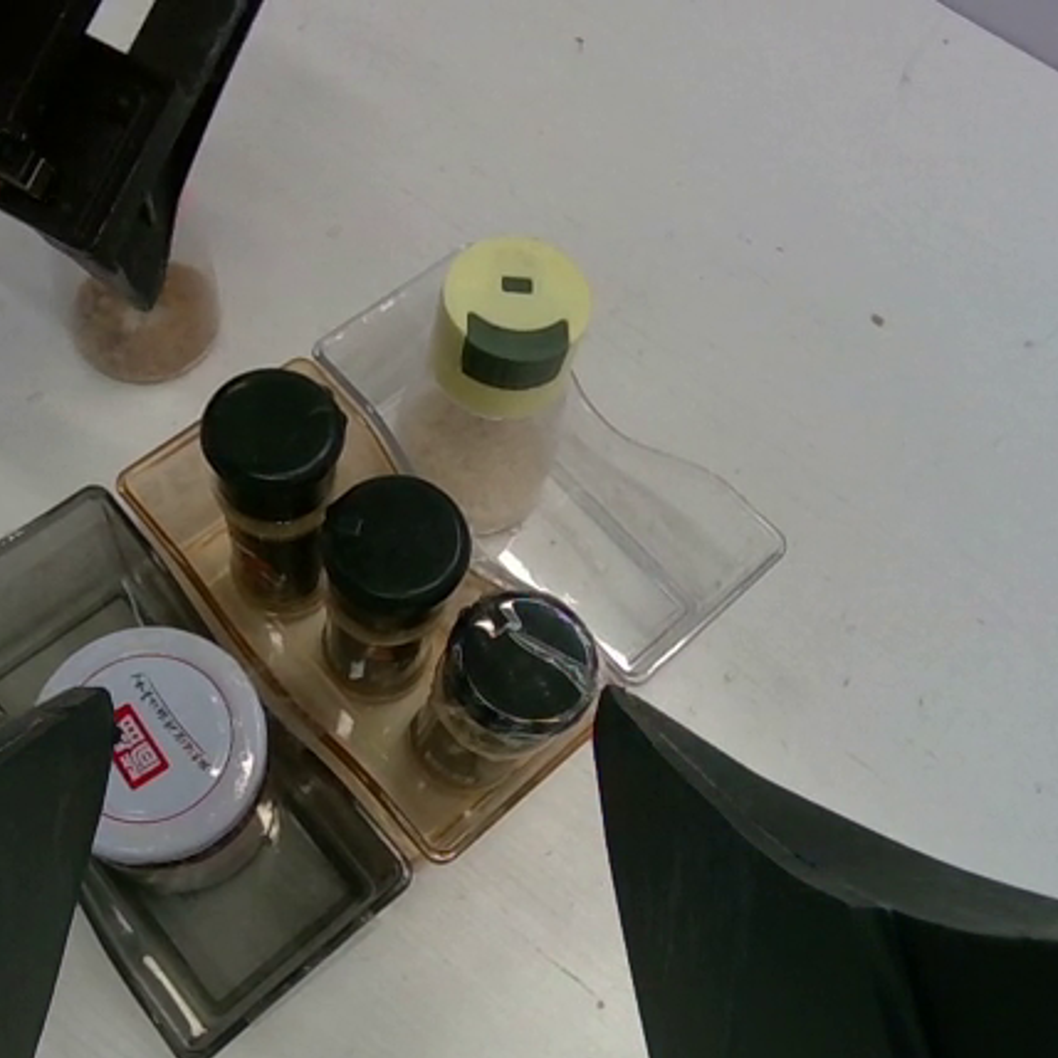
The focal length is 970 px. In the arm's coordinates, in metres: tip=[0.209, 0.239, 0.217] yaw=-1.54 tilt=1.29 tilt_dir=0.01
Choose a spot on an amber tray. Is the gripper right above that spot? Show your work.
Amber tray: at (174, 503)
Going straight down, the gripper lands at: (328, 885)
Gap right in the picture ~ -0.059 m
Gap up in the picture ~ 0.125 m
Picture right, in the arm's axes = (cos(yaw), sin(yaw)) = (cos(-1.54), sin(-1.54)) = (0.031, -1.000)
Picture up, in the arm's axes = (-sin(yaw), cos(yaw)) = (1.000, 0.031)
Move = gap right * picture right + gap up * picture up = -0.059 * (0.031, -1.000) + 0.125 * (1.000, 0.031) = (0.123, 0.063) m
Goal = tip + move = (0.209, 0.239) + (0.123, 0.063) = (0.332, 0.302) m
Distance to move = sqrt(0.123**2 + 0.063**2) = 0.138 m
Lined up (within 0.02 m)? 0.138 >= 0.02, so no
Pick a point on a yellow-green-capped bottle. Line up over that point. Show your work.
Yellow-green-capped bottle: at (515, 322)
Going straight down, the gripper lands at: (328, 885)
Gap right in the picture ~ 0.050 m
Gap up in the picture ~ 0.151 m
Picture right, in the arm's axes = (cos(yaw), sin(yaw)) = (cos(-1.54), sin(-1.54)) = (0.031, -1.000)
Picture up, in the arm's axes = (-sin(yaw), cos(yaw)) = (1.000, 0.031)
Move = gap right * picture right + gap up * picture up = 0.050 * (0.031, -1.000) + 0.151 * (1.000, 0.031) = (0.153, -0.045) m
Goal = tip + move = (0.209, 0.239) + (0.153, -0.045) = (0.362, 0.194) m
Distance to move = sqrt(0.153**2 + (-0.045)**2) = 0.159 m
Lined up to begin with (within 0.02 m)? 0.159 >= 0.02, so no
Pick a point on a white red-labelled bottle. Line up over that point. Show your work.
White red-labelled bottle: at (154, 742)
Going straight down, the gripper lands at: (328, 885)
Gap right in the picture ~ -0.047 m
Gap up in the picture ~ 0.022 m
Picture right, in the arm's axes = (cos(yaw), sin(yaw)) = (cos(-1.54), sin(-1.54)) = (0.031, -1.000)
Picture up, in the arm's axes = (-sin(yaw), cos(yaw)) = (1.000, 0.031)
Move = gap right * picture right + gap up * picture up = -0.047 * (0.031, -1.000) + 0.022 * (1.000, 0.031) = (0.021, 0.048) m
Goal = tip + move = (0.209, 0.239) + (0.021, 0.048) = (0.230, 0.287) m
Distance to move = sqrt(0.021**2 + 0.048**2) = 0.052 m
Lined up to begin with (within 0.02 m)? 0.052 >= 0.02, so no
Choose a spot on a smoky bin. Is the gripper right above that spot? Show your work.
Smoky bin: at (8, 619)
Going straight down, the gripper lands at: (328, 885)
Gap right in the picture ~ -0.112 m
Gap up in the picture ~ 0.084 m
Picture right, in the arm's axes = (cos(yaw), sin(yaw)) = (cos(-1.54), sin(-1.54)) = (0.031, -1.000)
Picture up, in the arm's axes = (-sin(yaw), cos(yaw)) = (1.000, 0.031)
Move = gap right * picture right + gap up * picture up = -0.112 * (0.031, -1.000) + 0.084 * (1.000, 0.031) = (0.081, 0.115) m
Goal = tip + move = (0.209, 0.239) + (0.081, 0.115) = (0.290, 0.354) m
Distance to move = sqrt(0.081**2 + 0.115**2) = 0.141 m
Lined up (within 0.02 m)? 0.141 >= 0.02, so no
